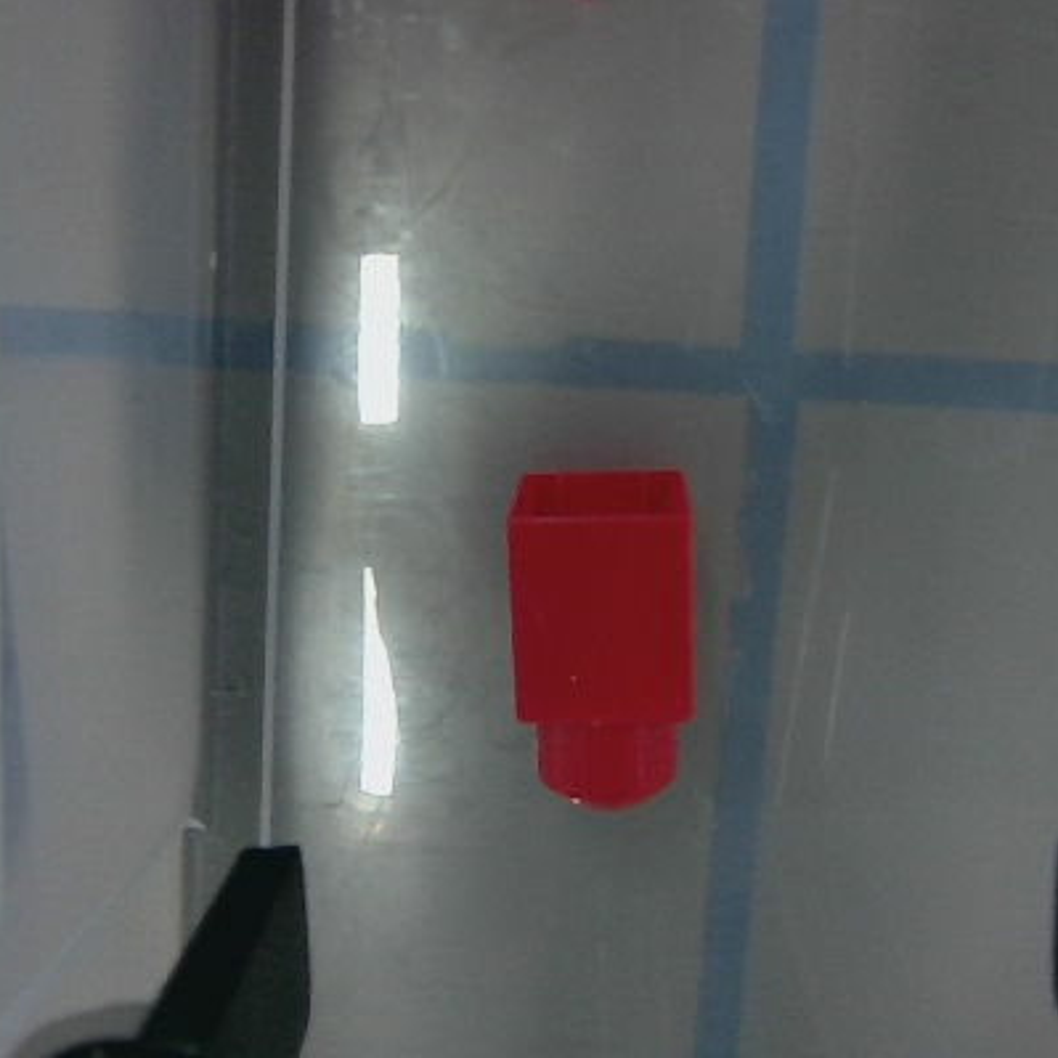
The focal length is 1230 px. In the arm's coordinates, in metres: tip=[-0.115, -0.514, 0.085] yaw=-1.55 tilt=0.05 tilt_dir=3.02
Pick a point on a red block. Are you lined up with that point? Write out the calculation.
Red block: at (603, 635)
Where the gripper would land: (654, 718)
Gap right in the picture ≈ -0.009 m
Gap up in the picture ≈ 0.015 m
Picture right, in the arm's axes = (cos(yaw), sin(yaw)) = (cos(-1.55), sin(-1.55)) = (0.021, -1.000)
Picture up, in the arm's axes = (-sin(yaw), cos(yaw)) = (1.000, 0.021)
Move = gap right × picture right + gap up × picture up = -0.009 × (0.021, -1.000) + 0.015 × (1.000, 0.021) = (0.015, 0.009) m
New position = tip + move = (-0.115, -0.514) + (0.015, 0.009) = (-0.100, -0.505) m
Length of the move = √(0.015² + 0.009²) = 0.017 m
Lined up (within 0.02 m)? 0.017 < 0.02, so yes
